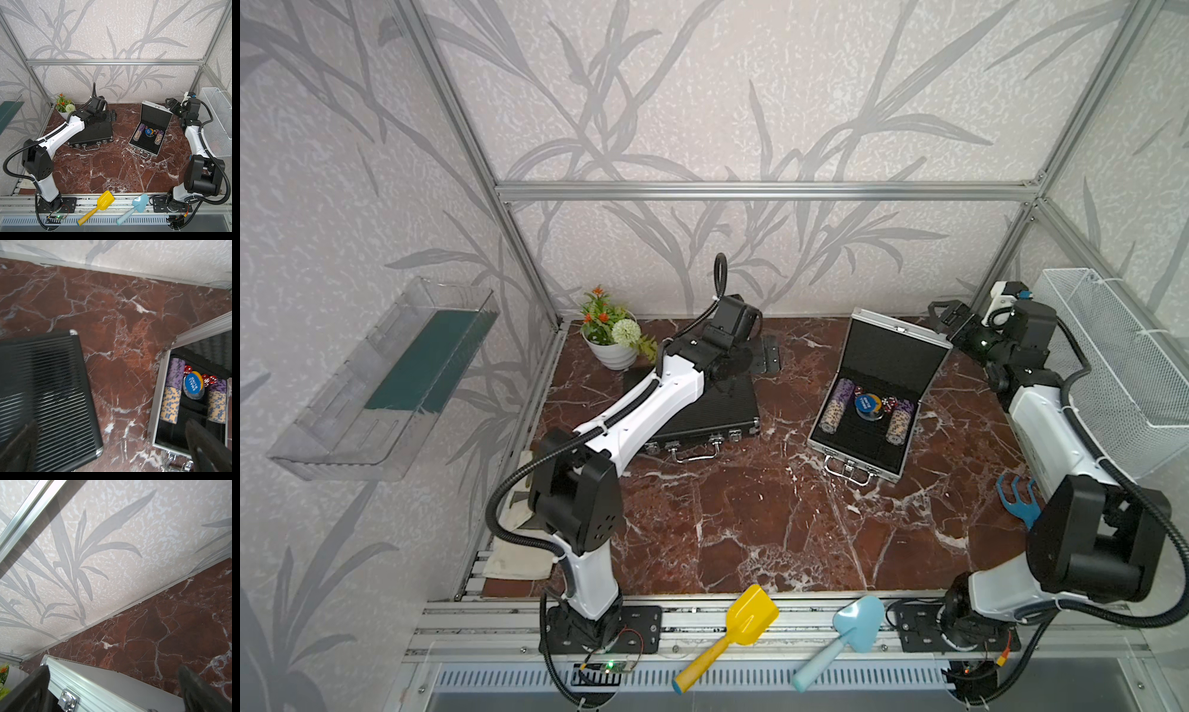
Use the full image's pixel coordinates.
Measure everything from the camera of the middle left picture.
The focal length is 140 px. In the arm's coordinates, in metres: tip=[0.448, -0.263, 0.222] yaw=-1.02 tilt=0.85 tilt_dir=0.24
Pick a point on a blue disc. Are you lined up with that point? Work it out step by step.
Blue disc: pixel (192, 385)
Spot straight below the gripper: (90, 412)
Error right in the picture ≈ 0.257 m
Error up in the picture ≈ 0.050 m
Picture right, in the arm's axes = (cos(yaw), sin(yaw)) = (cos(-1.02), sin(-1.02)) = (0.523, -0.852)
Picture up, in the arm's axes = (-sin(yaw), cos(yaw)) = (0.852, 0.523)
Move = error right × picture right + error up × picture up = 0.257 × (0.523, -0.852) + 0.050 × (0.852, 0.523) = (0.177, -0.193) m
Goal = tip + move = (0.448, -0.263) + (0.177, -0.193) = (0.625, -0.456) m
Distance to move = √(0.177² + (-0.193)²) = 0.262 m
Lined up (within 0.02 m)? 0.262 ≥ 0.02, so no
